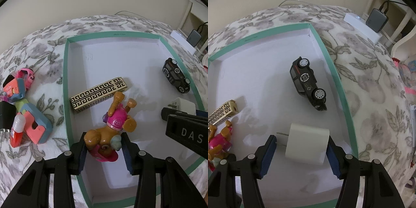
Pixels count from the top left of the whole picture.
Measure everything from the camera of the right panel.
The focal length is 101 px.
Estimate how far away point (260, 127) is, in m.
0.131
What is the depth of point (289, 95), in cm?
13.8
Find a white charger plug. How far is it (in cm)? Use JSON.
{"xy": [307, 142], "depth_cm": 10.0}
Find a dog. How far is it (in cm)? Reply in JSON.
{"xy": [220, 139], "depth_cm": 10.1}
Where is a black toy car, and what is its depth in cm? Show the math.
Location: (307, 82)
Edge pixels: (297, 91), (317, 81)
Size in the image = √((317 - 297)² + (91 - 81)²) = 22 px
True size ≈ 2.5 cm
Depth = focal length × true size / size in the image = 101 × 2.5 / 22 = 11.5 cm
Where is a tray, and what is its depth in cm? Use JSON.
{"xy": [330, 60], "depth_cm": 11.8}
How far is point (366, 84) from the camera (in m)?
0.143
